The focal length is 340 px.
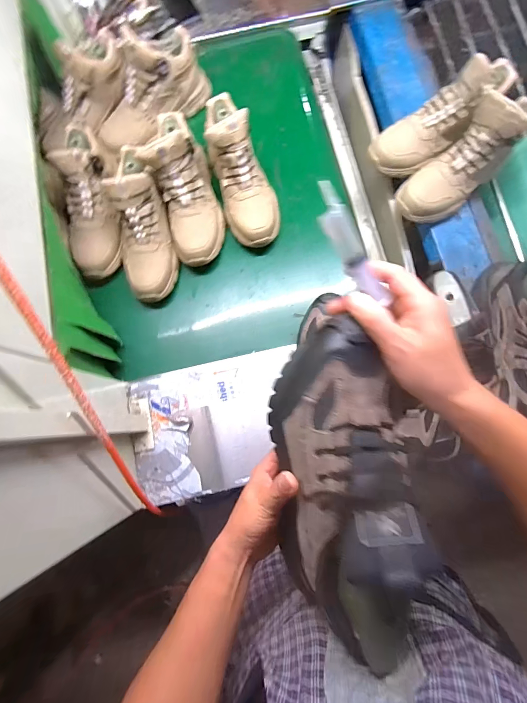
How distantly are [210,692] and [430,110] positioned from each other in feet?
3.128

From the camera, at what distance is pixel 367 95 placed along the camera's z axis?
865 millimetres

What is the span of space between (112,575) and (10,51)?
1346 mm

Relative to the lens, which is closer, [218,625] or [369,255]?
[218,625]

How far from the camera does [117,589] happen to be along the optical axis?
3.683 feet

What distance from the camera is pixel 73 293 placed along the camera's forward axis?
0.576 meters

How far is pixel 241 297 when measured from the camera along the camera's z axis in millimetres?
729

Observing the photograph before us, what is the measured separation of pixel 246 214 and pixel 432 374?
0.532 metres

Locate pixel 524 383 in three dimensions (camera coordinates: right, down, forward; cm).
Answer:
(44.3, 5.5, 58.1)

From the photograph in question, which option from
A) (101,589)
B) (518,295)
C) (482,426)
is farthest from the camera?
(101,589)

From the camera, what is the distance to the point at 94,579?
1081 millimetres

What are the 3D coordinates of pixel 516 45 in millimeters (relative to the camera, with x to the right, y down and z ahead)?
(622, -753, 843)

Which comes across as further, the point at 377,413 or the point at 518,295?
the point at 518,295

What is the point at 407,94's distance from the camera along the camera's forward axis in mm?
806

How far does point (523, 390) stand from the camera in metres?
0.582

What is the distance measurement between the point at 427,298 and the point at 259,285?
476 millimetres

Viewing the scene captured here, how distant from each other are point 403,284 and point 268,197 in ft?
1.616

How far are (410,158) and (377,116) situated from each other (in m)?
0.226

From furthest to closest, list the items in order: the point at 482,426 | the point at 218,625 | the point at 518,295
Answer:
the point at 518,295 → the point at 218,625 → the point at 482,426

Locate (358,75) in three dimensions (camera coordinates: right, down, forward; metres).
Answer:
(0.242, -0.706, 0.877)

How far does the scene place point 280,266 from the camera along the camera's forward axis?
28.62 inches

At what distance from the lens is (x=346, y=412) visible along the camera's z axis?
0.300m
